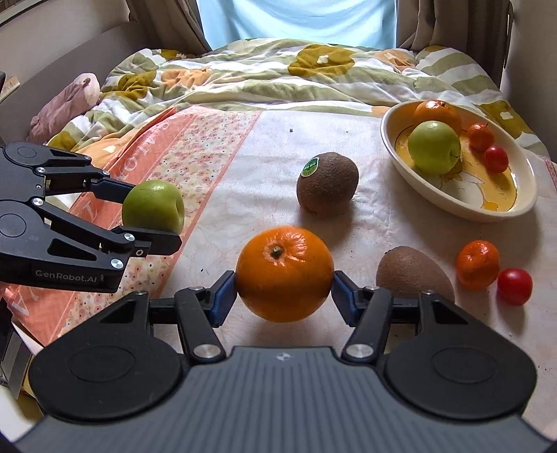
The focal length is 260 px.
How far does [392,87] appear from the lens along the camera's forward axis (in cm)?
66.9

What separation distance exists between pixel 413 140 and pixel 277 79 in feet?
2.38

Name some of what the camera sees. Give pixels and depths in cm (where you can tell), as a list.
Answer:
- stickered kiwi [327, 186]: 20.3 cm
- rumpled quilt [279, 77]: 84.1 cm
- large orange [284, 275]: 11.6 cm
- cream bowl [487, 213]: 16.1 cm
- mandarin [478, 265]: 14.5 cm
- cherry tomato [514, 286]

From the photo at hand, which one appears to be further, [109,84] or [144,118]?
[109,84]

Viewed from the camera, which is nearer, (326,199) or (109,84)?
(326,199)

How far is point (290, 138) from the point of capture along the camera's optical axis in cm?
30.5

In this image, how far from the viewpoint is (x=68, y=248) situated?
93mm

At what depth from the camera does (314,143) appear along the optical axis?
29.4cm

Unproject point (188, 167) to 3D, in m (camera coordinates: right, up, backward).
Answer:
(-0.113, 0.057, -0.297)

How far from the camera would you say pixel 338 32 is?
3.785ft

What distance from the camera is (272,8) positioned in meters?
1.13

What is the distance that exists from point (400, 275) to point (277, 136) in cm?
22.5

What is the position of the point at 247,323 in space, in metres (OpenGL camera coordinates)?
(-0.024, -0.077, -0.172)

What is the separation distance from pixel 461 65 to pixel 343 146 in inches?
36.25

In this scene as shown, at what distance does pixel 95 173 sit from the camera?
159 mm

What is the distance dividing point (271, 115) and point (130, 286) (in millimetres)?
279

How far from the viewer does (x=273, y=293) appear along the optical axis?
0.378 feet

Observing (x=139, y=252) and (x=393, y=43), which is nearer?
(x=139, y=252)
